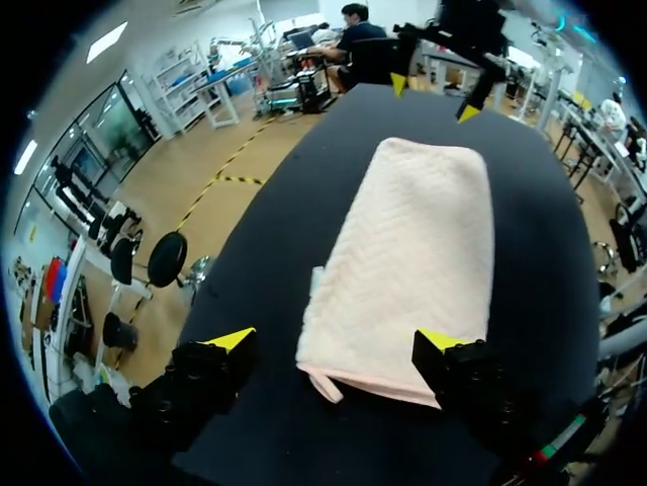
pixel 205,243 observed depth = 127.9 centimeters
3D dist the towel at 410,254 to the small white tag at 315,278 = 10.8 centimeters
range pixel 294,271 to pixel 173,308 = 131.5 centimeters
